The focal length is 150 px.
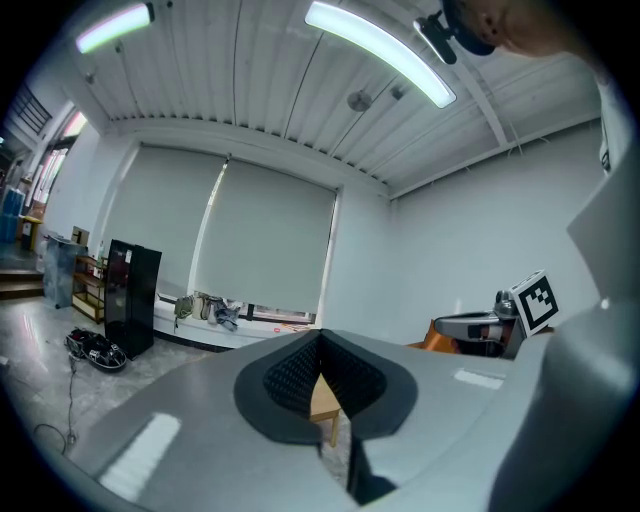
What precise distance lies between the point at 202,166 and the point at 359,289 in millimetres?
2920

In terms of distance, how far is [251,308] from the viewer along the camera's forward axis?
1.824 meters

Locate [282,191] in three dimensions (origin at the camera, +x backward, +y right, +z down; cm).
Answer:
(-205.3, -53.0, -92.1)

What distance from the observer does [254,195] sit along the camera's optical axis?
191.3 centimetres

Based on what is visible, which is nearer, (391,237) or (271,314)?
(271,314)

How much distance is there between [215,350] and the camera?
1.393 meters

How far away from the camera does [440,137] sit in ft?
4.054

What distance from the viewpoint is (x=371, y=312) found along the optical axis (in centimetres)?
219.4

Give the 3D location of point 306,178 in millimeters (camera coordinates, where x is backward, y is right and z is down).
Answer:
(-2179, -195, -1187)

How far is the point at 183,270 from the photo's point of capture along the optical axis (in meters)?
1.525

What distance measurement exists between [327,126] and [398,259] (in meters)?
2.177

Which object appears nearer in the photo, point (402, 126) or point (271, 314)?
point (402, 126)

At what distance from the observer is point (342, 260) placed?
2094 mm

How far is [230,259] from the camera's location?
1757 mm

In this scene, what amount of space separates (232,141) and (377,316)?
335.4 centimetres

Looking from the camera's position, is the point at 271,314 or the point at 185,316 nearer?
the point at 185,316

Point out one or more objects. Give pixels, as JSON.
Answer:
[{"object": "table", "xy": [325, 401]}]

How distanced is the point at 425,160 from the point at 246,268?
2.877 metres
